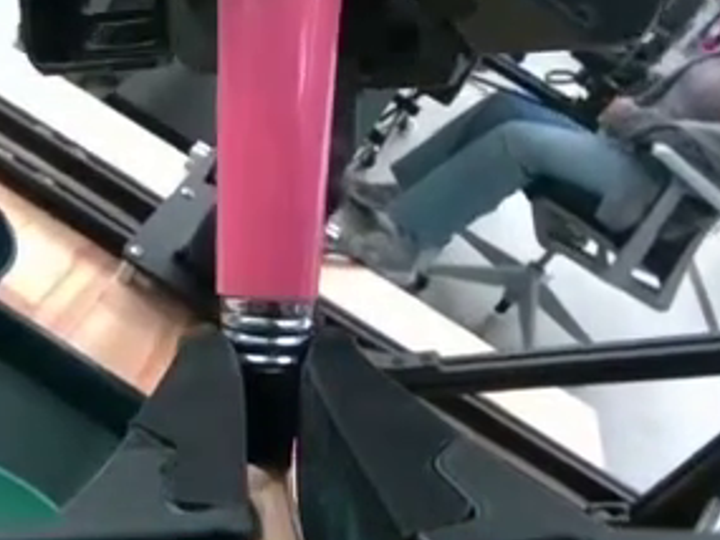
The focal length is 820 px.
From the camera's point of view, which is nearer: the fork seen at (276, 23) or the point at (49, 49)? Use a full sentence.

The nearer to the camera, of the fork seen at (276, 23) and the point at (49, 49), is the fork seen at (276, 23).

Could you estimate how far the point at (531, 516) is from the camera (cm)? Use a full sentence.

By my estimate, the point at (531, 516) is 6.5 cm from the camera.

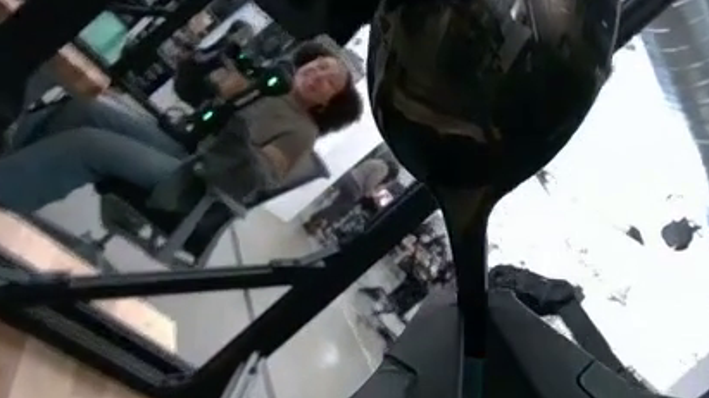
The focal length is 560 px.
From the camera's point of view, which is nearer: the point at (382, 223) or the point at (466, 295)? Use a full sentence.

The nearer to the camera, of the point at (382, 223) and the point at (466, 295), is the point at (466, 295).

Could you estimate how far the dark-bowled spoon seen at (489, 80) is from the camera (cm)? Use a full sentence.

By my estimate, the dark-bowled spoon seen at (489, 80) is 9.8 cm from the camera.

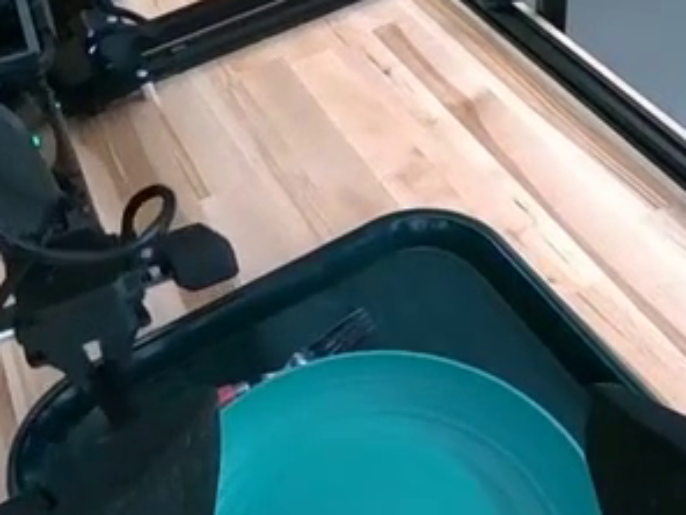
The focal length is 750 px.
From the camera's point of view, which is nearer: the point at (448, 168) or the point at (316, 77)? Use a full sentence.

The nearer to the camera, of the point at (448, 168) and the point at (316, 77), is the point at (448, 168).

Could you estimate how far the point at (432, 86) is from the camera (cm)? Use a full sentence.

By my estimate, the point at (432, 86) is 67.1 cm from the camera.

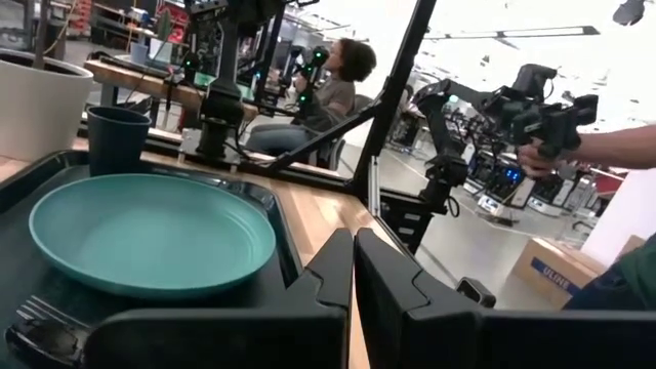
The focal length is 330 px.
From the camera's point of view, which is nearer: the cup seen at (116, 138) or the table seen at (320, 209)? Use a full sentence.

The nearer to the camera, of the cup seen at (116, 138) and the table seen at (320, 209), is the cup.

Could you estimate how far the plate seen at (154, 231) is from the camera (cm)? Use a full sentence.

By my estimate, the plate seen at (154, 231) is 39.9 cm from the camera.

